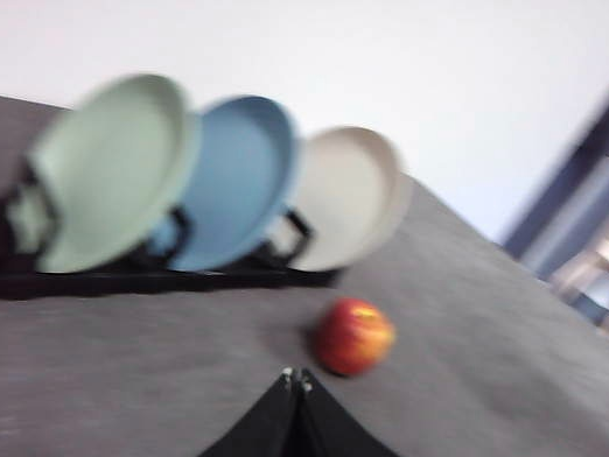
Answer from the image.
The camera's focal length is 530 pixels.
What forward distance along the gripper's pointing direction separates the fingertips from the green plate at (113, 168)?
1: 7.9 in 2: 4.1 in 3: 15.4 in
3
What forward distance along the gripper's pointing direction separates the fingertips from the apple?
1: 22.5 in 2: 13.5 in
2
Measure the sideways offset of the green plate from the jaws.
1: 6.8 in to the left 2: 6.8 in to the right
1
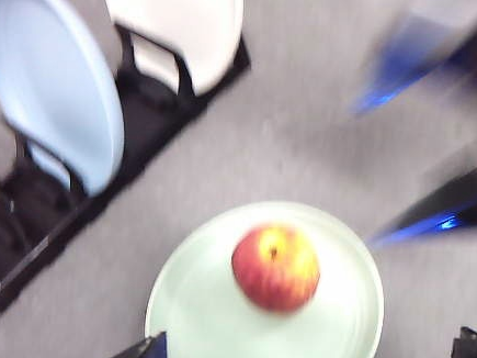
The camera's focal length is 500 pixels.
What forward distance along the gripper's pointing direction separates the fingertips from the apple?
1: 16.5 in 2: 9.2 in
2
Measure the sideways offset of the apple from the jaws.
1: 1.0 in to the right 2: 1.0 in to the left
2
